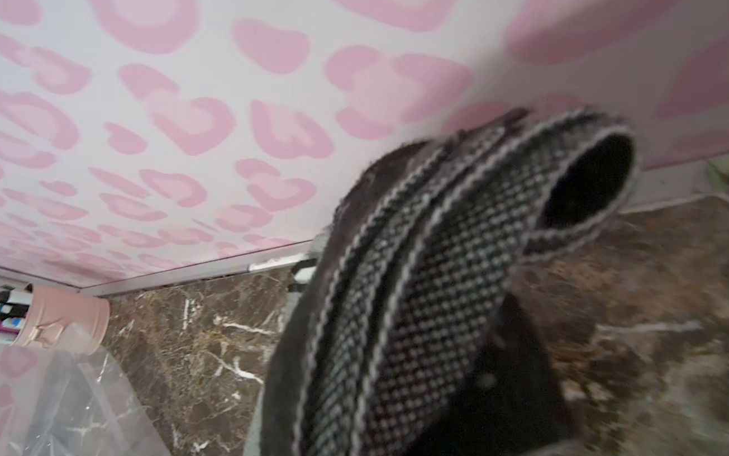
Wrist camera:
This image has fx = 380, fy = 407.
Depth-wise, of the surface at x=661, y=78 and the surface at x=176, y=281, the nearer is the surface at x=661, y=78.
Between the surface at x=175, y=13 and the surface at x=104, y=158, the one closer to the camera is the surface at x=175, y=13.
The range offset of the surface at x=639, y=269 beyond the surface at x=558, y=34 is 0.053 meters.
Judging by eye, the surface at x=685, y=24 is 0.176 meters from the camera.
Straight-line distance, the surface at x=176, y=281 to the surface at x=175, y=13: 0.420 meters.
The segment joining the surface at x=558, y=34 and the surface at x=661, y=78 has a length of 0.059 meters.
